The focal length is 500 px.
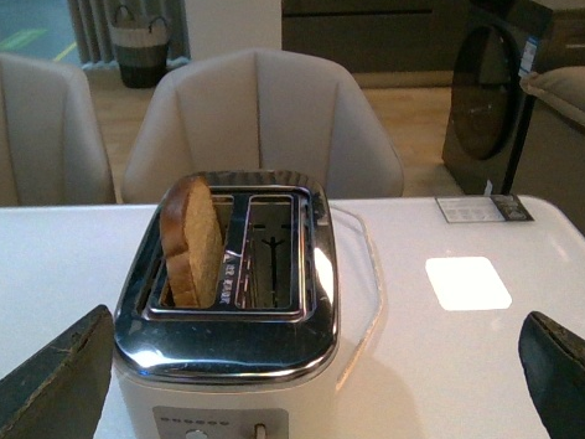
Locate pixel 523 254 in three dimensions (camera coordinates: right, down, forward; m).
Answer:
(0.320, 0.049, 0.692)

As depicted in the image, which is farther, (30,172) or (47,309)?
(30,172)

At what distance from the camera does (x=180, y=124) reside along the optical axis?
886mm

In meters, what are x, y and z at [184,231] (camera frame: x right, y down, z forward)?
(-0.077, 0.008, 0.346)

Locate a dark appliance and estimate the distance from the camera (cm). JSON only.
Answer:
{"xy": [547, 61], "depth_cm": 165.1}

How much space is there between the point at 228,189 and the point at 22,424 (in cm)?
38.7

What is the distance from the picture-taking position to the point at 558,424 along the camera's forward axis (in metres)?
0.090

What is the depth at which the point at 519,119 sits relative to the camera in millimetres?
1749

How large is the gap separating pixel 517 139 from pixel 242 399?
69.10 inches

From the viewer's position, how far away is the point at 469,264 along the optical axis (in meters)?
0.671

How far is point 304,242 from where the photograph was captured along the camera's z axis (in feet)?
1.276

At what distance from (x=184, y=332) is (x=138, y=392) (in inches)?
1.75

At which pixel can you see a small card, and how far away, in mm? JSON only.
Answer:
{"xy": [483, 210], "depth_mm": 775}

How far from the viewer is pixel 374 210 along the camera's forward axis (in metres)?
0.780

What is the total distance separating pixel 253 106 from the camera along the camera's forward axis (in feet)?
3.085

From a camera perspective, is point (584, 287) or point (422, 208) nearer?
point (584, 287)

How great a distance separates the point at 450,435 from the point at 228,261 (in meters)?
0.274

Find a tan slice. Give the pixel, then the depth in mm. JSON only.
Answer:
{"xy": [190, 243], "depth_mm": 351}

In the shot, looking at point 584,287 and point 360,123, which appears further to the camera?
point 360,123

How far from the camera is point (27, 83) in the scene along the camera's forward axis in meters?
0.918
